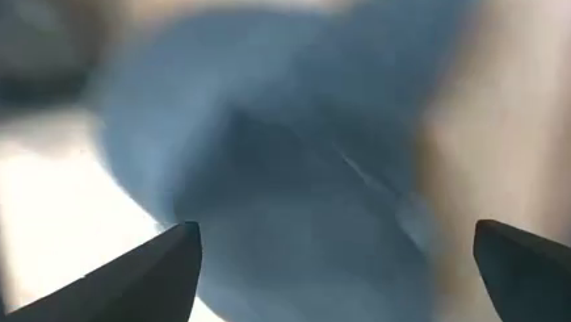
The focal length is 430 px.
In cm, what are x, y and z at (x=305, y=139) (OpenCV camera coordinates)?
(0.8, -0.9, 17.2)

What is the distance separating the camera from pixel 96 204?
36.4cm

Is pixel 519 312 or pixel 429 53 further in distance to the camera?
pixel 429 53

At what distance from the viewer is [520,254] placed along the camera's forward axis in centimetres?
8.6

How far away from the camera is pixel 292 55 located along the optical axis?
167 millimetres

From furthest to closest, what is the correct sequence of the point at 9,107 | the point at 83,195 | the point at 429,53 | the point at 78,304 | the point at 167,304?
the point at 83,195 → the point at 9,107 → the point at 429,53 → the point at 167,304 → the point at 78,304

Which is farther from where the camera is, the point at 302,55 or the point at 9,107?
the point at 9,107

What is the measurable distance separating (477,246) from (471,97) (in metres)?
0.071

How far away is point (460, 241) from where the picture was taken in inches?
6.84

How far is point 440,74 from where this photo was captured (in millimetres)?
160

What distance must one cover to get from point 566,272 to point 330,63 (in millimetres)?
114

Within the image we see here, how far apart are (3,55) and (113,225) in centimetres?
16.2

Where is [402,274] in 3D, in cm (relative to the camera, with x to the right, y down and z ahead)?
(4.9, 4.7, 17.6)

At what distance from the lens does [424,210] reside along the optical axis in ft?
0.579

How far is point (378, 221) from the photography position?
17.5 cm

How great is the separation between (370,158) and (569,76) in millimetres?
73

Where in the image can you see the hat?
(303, 183)

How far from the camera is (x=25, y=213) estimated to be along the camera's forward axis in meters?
0.473
